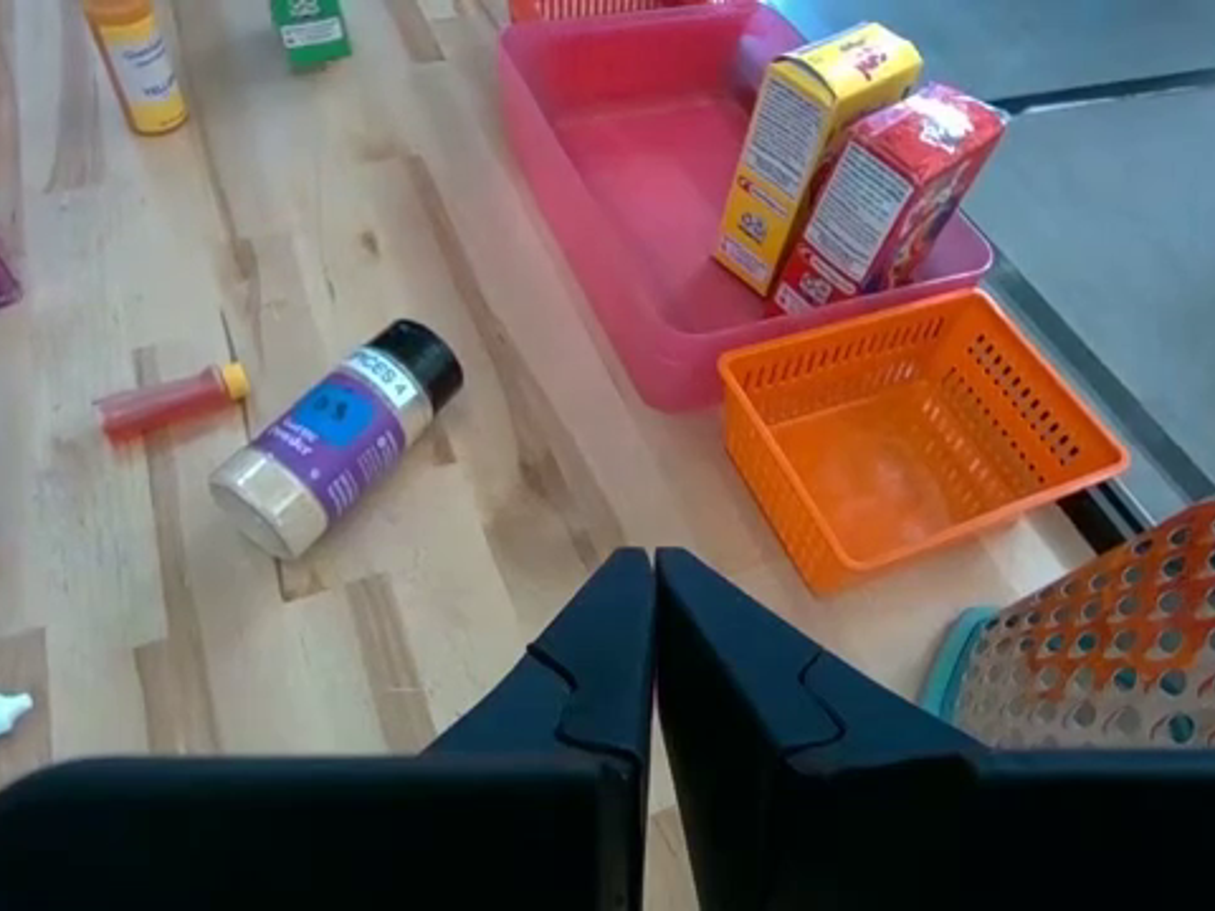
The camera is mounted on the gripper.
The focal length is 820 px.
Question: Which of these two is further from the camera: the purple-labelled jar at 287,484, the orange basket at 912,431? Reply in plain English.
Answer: Of the purple-labelled jar at 287,484 and the orange basket at 912,431, the more distant from the viewpoint is the orange basket.

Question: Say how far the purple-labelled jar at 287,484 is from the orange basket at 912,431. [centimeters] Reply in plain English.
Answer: Measured in 3D, the distance from the purple-labelled jar at 287,484 to the orange basket at 912,431 is 30.3 centimeters.

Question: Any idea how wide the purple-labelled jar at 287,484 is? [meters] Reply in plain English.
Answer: The width across the purple-labelled jar at 287,484 works out to 0.045 meters.

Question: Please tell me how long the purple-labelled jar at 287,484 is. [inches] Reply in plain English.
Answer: Measured along its longest side, the purple-labelled jar at 287,484 is about 4.6 inches.

